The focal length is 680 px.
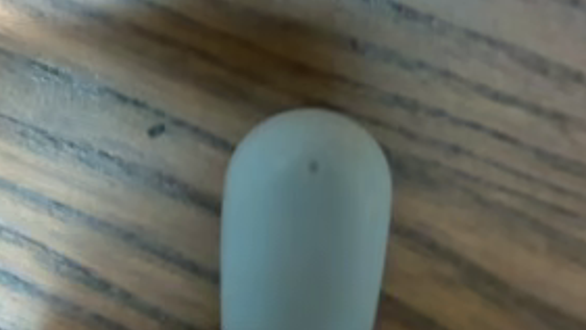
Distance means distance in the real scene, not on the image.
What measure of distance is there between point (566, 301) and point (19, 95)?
0.271 ft

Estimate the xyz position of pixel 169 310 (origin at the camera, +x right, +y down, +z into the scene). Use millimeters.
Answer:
(-18, 21, 96)

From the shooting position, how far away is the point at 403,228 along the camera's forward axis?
0.318 ft

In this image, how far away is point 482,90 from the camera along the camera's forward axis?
0.10m

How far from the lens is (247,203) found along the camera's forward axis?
9.5cm

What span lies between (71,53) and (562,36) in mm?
66

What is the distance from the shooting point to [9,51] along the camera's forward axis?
8.9 centimetres

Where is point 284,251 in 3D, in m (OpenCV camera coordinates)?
(-0.001, 0.012, 0.096)

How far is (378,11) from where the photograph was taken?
0.302 ft

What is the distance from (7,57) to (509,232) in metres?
0.07

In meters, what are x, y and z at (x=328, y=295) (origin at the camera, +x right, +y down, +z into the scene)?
(0.005, 0.019, 0.097)

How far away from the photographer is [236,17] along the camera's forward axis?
0.09m

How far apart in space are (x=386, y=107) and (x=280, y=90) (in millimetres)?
15

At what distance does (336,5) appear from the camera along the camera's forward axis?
92mm

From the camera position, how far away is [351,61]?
3.65 inches

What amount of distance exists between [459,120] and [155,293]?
0.161ft

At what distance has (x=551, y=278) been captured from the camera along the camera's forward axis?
10.0cm
